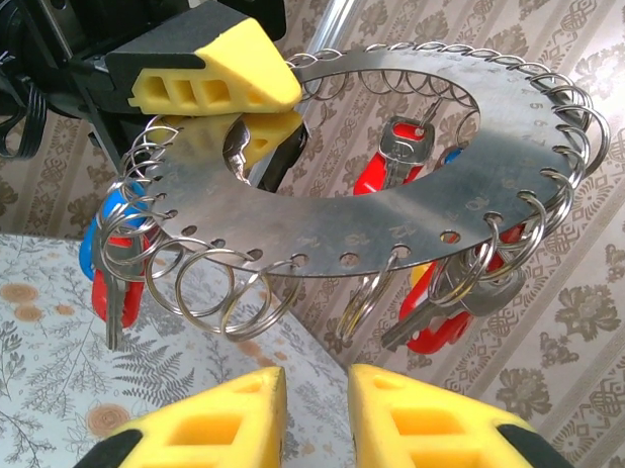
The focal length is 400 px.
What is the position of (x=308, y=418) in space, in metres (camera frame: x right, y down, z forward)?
(-0.005, 0.246, 0.522)

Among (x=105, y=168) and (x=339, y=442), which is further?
(x=105, y=168)

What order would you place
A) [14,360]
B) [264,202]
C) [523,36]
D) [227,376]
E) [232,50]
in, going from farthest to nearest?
[523,36]
[227,376]
[14,360]
[232,50]
[264,202]

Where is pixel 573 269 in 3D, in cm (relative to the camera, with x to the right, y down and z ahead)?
(33.7, 4.6, 50.3)

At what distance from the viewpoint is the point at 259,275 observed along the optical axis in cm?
8.9

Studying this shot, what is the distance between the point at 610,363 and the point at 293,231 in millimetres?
541

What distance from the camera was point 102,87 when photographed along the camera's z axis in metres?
0.154

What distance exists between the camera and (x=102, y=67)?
5.86 inches

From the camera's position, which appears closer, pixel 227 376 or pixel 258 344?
pixel 227 376

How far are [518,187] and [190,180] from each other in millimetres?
92

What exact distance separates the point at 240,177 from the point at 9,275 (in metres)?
0.518

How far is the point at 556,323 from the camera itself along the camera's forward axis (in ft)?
1.666

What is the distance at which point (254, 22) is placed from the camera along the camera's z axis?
15.5 cm

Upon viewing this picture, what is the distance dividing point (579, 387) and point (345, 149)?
0.535 m

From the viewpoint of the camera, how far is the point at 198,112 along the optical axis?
155 mm

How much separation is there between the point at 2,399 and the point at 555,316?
0.620 metres

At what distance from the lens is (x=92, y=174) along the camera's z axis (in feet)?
2.252

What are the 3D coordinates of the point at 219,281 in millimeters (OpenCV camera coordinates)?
(-175, 90, 748)

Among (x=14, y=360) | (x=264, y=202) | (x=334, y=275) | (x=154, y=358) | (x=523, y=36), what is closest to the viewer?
(x=334, y=275)

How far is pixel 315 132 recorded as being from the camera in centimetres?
83.8

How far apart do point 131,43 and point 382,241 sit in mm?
126

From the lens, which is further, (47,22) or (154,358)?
(154,358)

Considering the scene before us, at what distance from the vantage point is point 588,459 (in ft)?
1.536
